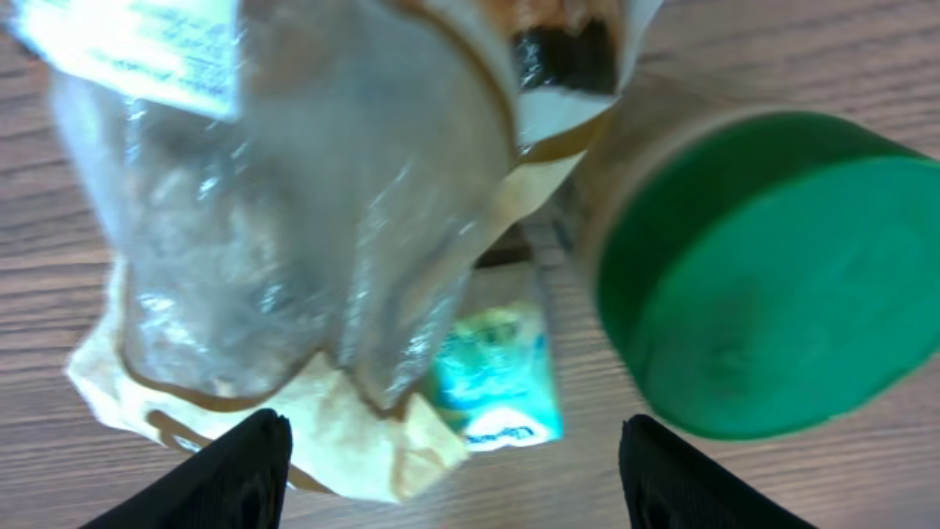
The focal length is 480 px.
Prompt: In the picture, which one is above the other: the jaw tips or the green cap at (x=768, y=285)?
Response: The green cap at (x=768, y=285) appears above the jaw tips in the picture.

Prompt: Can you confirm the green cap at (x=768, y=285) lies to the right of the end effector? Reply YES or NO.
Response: YES.

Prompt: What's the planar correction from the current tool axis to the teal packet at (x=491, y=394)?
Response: It's 0.9 cm to the right and 4.2 cm down in the gripper's frame.

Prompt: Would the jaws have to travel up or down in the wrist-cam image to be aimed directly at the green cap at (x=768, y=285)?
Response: Up from the camera's view.

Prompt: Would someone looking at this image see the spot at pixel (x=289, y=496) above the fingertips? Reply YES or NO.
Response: NO.

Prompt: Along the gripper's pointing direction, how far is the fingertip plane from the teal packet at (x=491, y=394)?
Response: I'd say 6.3 cm.

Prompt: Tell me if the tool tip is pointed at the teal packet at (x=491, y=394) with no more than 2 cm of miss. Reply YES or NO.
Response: NO.

